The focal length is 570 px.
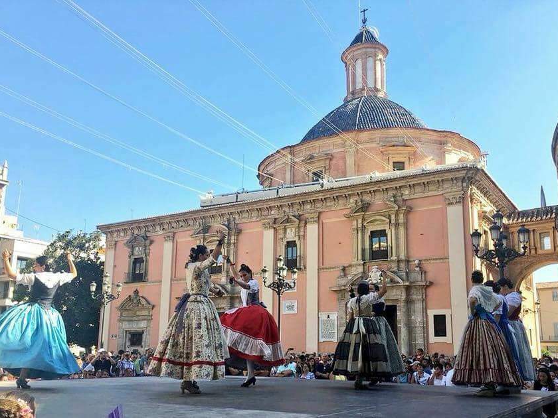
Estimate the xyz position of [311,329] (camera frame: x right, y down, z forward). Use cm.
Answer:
(143, 523, 2477)

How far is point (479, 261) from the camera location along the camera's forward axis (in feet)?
75.3

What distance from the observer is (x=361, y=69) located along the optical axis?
34.4 m

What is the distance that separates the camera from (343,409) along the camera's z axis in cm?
462

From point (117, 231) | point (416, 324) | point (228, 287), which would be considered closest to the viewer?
point (416, 324)

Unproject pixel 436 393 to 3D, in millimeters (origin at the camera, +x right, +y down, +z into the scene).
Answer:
(1877, 2203, 6799)

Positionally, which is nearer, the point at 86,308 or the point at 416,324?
the point at 416,324

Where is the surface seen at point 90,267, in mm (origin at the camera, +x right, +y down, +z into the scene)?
(-11751, 3615, 35640)

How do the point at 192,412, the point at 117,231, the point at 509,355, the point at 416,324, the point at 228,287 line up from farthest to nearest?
the point at 117,231 → the point at 228,287 → the point at 416,324 → the point at 509,355 → the point at 192,412

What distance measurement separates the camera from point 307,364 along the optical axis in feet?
50.4

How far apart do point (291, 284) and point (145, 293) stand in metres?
12.5

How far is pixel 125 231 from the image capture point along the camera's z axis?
32.6 m

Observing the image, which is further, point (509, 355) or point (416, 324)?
point (416, 324)

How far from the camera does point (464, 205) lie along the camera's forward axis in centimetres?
2274

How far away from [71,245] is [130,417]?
3466cm

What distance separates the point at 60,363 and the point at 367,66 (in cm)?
3104

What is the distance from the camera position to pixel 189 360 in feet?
19.2

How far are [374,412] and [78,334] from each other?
3206 centimetres

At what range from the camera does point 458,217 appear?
74.3 feet

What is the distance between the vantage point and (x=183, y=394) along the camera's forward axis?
5969 mm

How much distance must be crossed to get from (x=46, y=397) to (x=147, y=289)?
25.9 metres

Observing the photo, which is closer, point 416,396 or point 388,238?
point 416,396

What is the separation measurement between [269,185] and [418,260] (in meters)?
11.6
